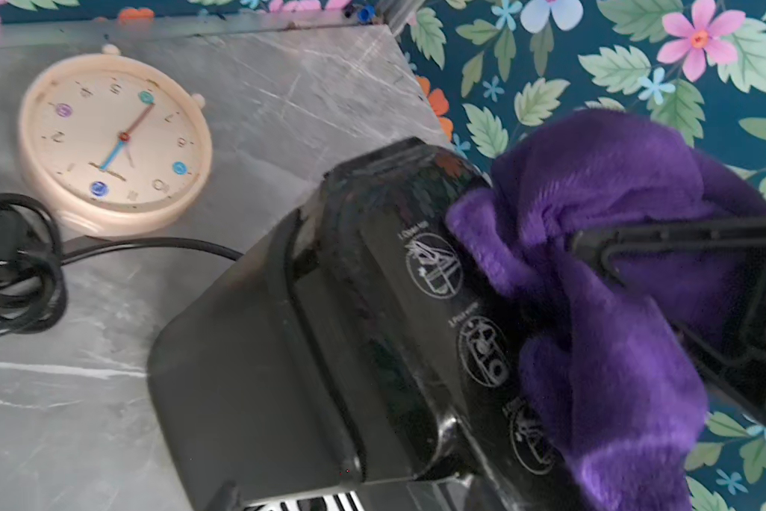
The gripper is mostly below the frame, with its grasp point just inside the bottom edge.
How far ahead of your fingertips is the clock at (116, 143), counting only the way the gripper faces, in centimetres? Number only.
27.7
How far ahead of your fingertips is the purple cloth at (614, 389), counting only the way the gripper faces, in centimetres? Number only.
5.1
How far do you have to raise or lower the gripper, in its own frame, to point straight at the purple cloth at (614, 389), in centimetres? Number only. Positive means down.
+2.4
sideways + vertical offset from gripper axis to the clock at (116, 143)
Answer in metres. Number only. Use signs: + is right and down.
-0.175, +0.027
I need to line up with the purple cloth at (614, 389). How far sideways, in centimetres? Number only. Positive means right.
+7.6
